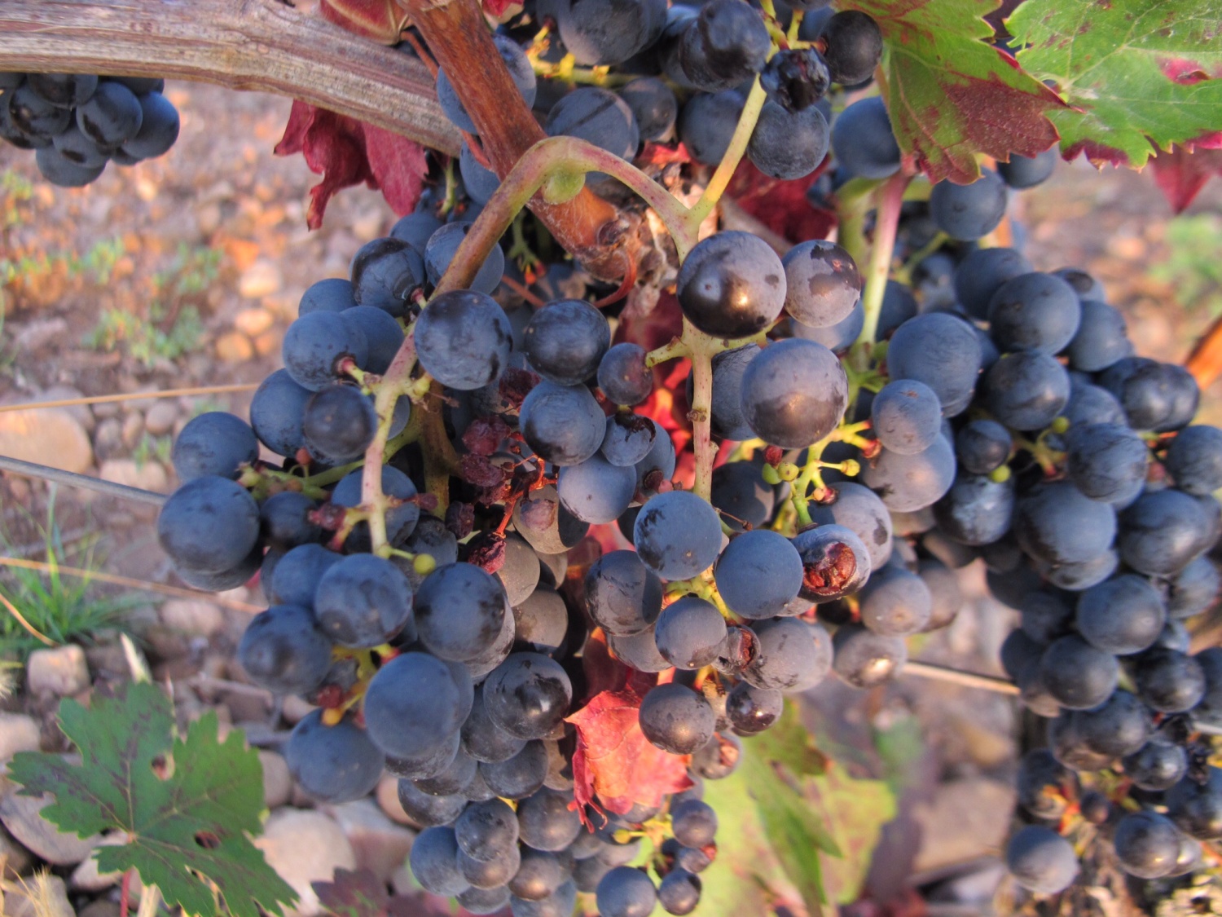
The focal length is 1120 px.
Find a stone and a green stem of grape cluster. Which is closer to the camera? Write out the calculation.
Stone: at (963, 821), depth ≈ 29.4 cm
Green stem of grape cluster: at (496, 218), depth ≈ 14.9 cm
Comparison: 14.9 < 29.4
Closer to the camera: green stem of grape cluster
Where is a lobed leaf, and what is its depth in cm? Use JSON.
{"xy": [352, 158], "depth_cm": 19.5}
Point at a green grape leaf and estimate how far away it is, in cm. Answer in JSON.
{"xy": [850, 826], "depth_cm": 27.1}
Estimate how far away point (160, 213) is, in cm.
29.9
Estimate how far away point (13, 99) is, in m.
0.18
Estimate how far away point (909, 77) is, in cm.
17.1
